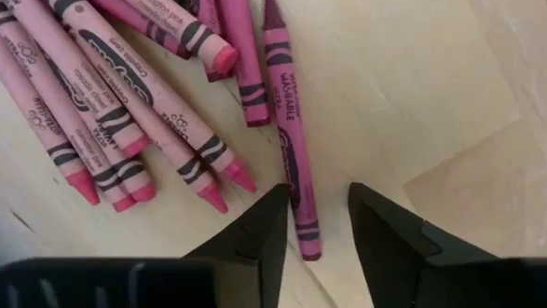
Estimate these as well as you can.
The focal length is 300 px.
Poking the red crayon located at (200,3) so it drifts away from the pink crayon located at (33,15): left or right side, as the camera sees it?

left

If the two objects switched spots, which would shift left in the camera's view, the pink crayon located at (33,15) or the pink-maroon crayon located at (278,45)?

the pink-maroon crayon

